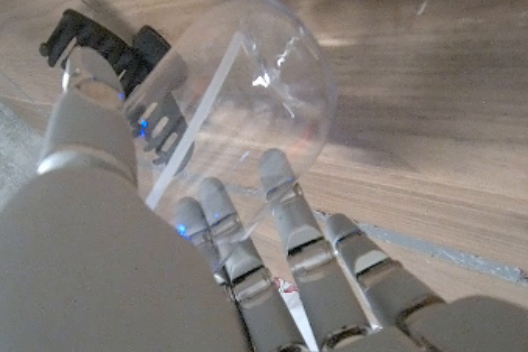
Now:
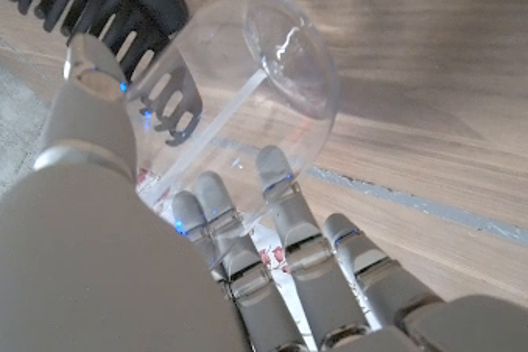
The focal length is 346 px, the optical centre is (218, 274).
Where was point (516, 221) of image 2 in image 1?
[458, 246]
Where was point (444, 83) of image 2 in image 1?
[382, 126]
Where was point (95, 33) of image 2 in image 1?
hidden
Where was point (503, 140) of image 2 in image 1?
[433, 173]
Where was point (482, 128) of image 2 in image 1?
[415, 163]
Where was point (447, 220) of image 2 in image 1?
[406, 248]
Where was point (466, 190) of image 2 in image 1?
[415, 219]
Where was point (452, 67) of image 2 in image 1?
[385, 114]
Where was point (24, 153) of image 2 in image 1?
hidden
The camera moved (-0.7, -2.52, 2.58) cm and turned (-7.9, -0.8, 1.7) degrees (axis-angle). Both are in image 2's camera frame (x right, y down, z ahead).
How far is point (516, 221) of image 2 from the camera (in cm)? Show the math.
Same point in image 1: (458, 246)
Lens distortion: small
With the camera's turn undone = (458, 246) rotated by (7.9, 0.8, -1.7) degrees = (469, 189)
Shift in x = 469 - 516 = -47 px
Pixels from centre = 469 - 218 = 251 px
Depth = (focal length · move right - pixels from centre · move ahead) / shift = (346 · (-0.7) - 251 · 2.58) / (-47) = (-242.2 - 647.58) / (-47) = -889.78 / (-47) = 18.9 cm
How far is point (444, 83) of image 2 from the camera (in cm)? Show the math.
Same point in image 1: (382, 126)
Lens distortion: small, but non-square pixels can throw off triangulation
Estimated depth ≈ 14.0 cm
